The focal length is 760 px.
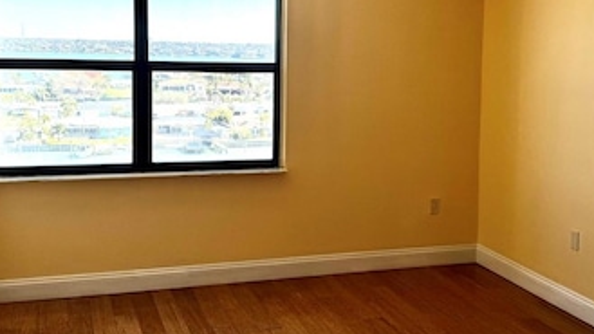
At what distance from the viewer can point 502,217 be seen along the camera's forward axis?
4.97 meters

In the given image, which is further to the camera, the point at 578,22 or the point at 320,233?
the point at 320,233

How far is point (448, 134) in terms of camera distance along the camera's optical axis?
510cm

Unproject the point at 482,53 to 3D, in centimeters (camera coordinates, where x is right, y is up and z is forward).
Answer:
(127, 77, 508)

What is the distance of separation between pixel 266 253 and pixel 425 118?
1378 mm

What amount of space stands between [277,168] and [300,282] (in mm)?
733

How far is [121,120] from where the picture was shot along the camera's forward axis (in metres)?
4.53

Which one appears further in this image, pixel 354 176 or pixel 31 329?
pixel 354 176

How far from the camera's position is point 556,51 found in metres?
4.32

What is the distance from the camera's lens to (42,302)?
446cm

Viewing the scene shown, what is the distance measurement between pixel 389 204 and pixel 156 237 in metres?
1.53

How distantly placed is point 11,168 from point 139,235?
82 centimetres

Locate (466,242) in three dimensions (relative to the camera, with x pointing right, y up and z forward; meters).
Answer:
(1.19, -0.53, 5.28)

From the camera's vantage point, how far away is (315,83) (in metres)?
4.79

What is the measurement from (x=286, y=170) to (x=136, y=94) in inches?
40.7

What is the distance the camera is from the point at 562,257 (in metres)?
4.37

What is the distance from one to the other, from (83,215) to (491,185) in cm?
261

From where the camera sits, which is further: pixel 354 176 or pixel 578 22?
pixel 354 176

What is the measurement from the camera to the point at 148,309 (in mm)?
4348

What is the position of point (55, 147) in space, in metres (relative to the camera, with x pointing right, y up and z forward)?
(-1.39, 0.12, 4.44)

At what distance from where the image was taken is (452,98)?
5074 millimetres
